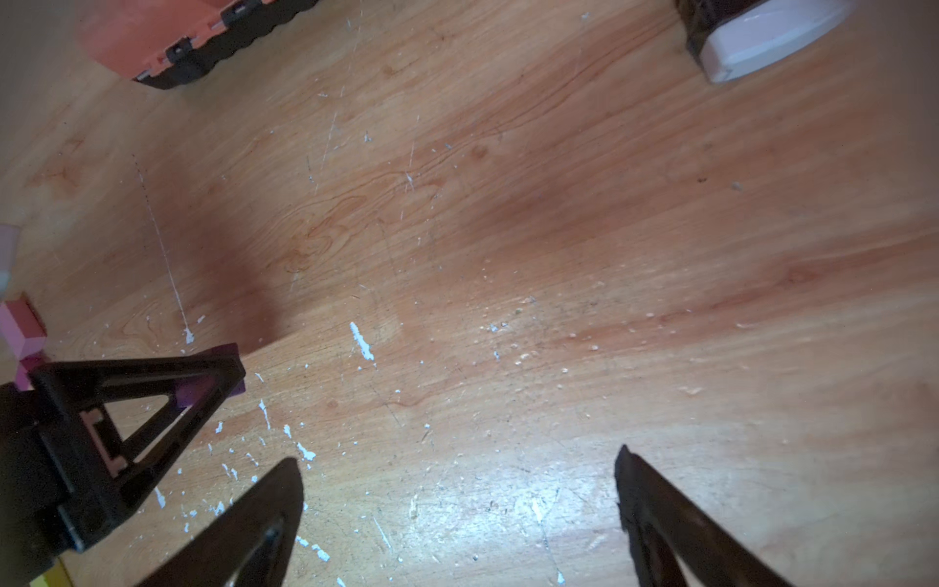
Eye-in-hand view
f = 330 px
fingertip approach offset of the purple block at (190, 396): 7.8 centimeters
the purple block at (190, 396) left or right of hand: left
